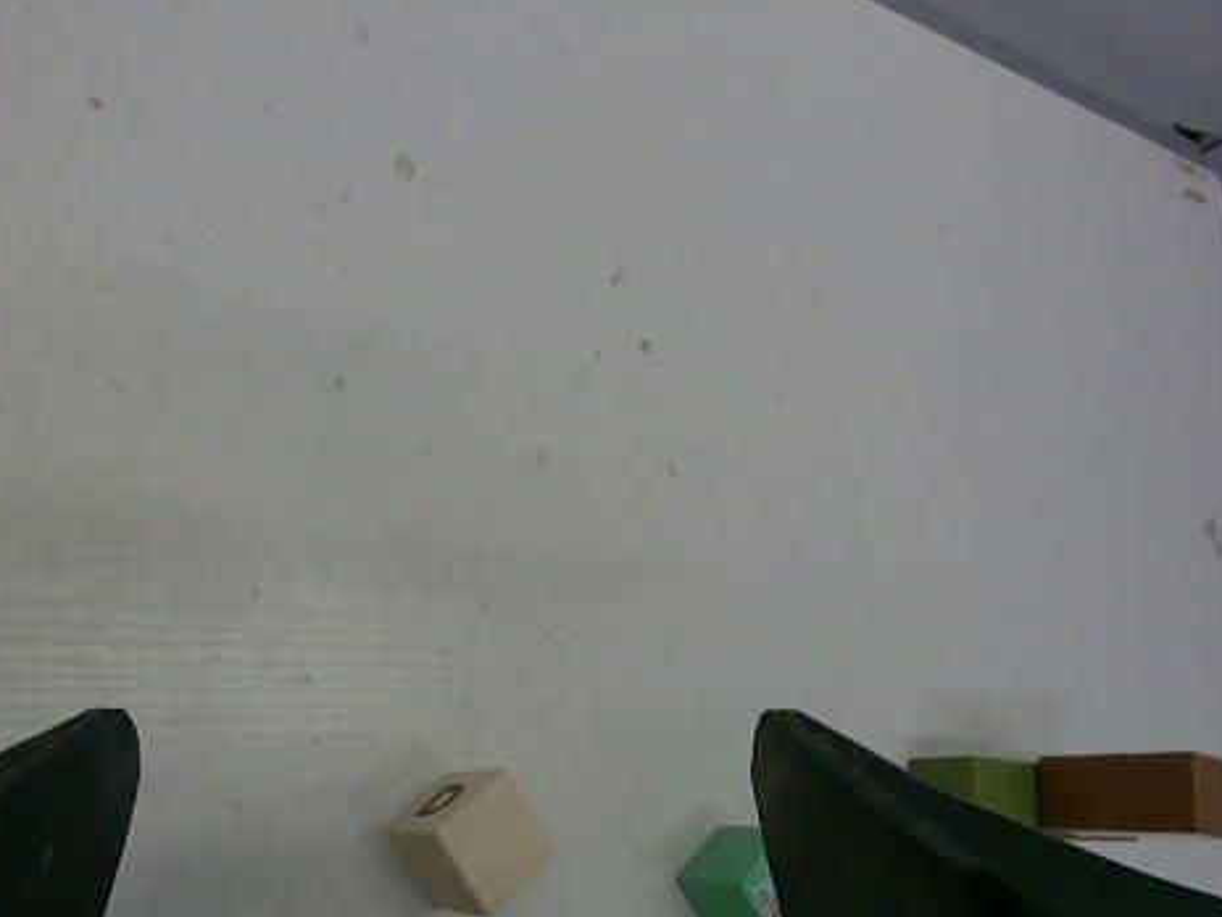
8 centimeters wide hole, the tan block seen at (x=470, y=841) pass or not
Answer:
Yes
How far is the tan block seen at (x=470, y=841) to the brown block seen at (x=1139, y=794) (centimeters)? Just the number.
Answer:
27.4
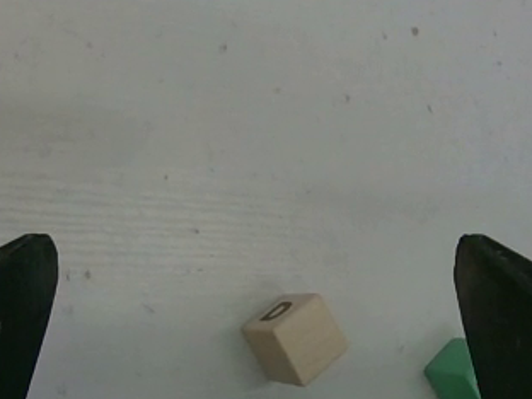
How far is the tan block seen at (x=295, y=340) to the teal block seen at (x=451, y=374) (centimeters)? Just the number.
Answer:
10.3
